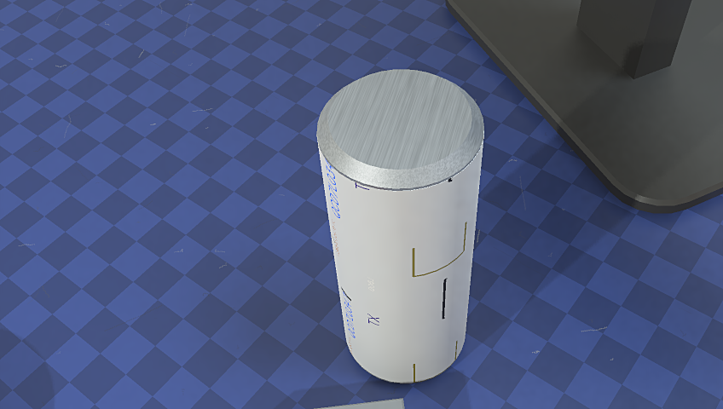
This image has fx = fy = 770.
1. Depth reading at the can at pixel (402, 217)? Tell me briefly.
23.8 centimeters or so.
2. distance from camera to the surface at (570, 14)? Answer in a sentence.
That's 46.7 centimeters.
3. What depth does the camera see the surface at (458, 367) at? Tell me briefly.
Maybe 33.2 centimeters.
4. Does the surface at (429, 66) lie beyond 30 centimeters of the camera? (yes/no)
Yes.
